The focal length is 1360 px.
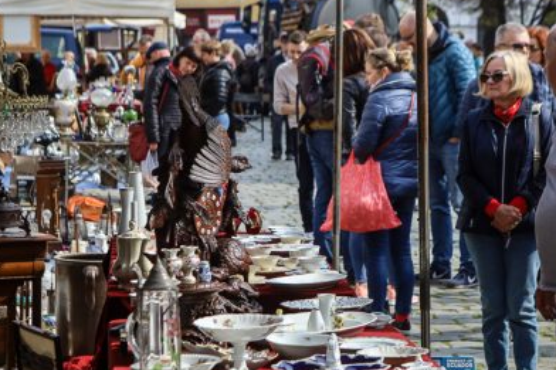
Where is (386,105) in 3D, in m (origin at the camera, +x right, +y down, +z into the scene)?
(0.66, -0.48, 8.34)

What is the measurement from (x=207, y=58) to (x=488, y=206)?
735 centimetres

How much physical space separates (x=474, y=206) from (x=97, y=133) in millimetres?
8125

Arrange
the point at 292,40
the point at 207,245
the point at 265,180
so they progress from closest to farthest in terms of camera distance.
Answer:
the point at 207,245 → the point at 292,40 → the point at 265,180

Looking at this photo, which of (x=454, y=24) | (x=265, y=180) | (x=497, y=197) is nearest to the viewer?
(x=497, y=197)

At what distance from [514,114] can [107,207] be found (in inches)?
159

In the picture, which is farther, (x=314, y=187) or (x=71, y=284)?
(x=314, y=187)

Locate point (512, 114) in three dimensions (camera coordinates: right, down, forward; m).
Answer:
(1.12, -0.34, 6.50)

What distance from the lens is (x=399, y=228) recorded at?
857cm

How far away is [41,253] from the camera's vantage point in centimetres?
685

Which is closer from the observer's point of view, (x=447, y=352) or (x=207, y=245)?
(x=207, y=245)

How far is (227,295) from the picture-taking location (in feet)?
16.0

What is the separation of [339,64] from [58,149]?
20.4 feet

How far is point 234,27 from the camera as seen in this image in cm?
4517

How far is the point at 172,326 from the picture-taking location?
3.94 meters

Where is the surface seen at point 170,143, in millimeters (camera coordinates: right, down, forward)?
(-440, -169, 5629)

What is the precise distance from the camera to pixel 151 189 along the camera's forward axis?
11.2m

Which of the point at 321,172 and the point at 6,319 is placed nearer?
the point at 6,319

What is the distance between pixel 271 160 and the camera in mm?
21891

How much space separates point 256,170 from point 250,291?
1523cm

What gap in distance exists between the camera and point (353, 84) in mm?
9682

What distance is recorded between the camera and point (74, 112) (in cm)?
1363

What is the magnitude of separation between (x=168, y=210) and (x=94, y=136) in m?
8.73
